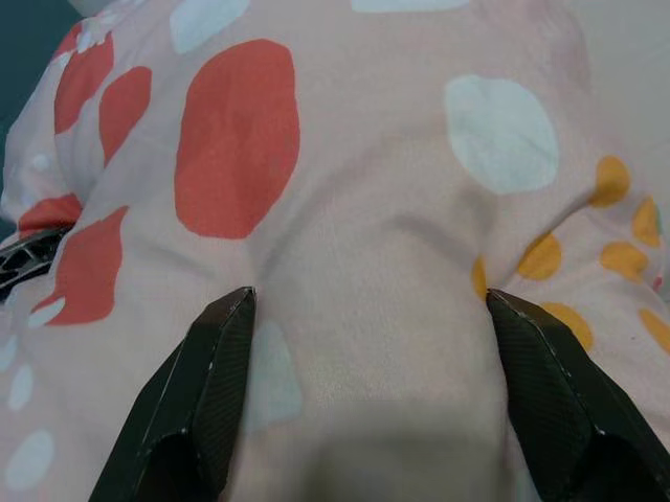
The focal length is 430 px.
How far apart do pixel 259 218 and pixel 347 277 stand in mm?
35

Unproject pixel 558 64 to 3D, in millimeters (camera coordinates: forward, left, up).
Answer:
(134, -70, 57)

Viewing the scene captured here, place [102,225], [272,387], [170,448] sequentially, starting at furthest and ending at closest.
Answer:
[102,225] > [272,387] > [170,448]

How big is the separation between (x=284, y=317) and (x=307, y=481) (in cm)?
3.4

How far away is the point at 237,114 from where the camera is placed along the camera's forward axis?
0.429 feet

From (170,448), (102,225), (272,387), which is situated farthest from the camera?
(102,225)

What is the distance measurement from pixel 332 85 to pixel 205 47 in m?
0.059

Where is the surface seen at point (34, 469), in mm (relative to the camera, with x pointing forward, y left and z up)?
(113, 79, -58)

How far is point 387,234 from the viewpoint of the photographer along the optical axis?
0.096 metres

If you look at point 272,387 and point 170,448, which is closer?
point 170,448

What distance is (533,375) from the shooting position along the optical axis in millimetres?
81

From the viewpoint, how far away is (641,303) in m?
0.112

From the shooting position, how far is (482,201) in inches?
4.22

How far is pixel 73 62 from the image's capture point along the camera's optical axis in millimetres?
230

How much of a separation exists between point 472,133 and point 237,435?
9.2cm

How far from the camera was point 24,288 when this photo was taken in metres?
0.158

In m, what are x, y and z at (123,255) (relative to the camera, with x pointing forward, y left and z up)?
(0.128, 0.064, -0.003)

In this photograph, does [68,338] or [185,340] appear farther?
[68,338]

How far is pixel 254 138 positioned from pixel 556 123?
0.282 feet

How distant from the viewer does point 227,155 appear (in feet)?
0.424

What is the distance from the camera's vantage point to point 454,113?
11.3 cm

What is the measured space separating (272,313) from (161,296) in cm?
3.7

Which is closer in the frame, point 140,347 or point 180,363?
point 180,363
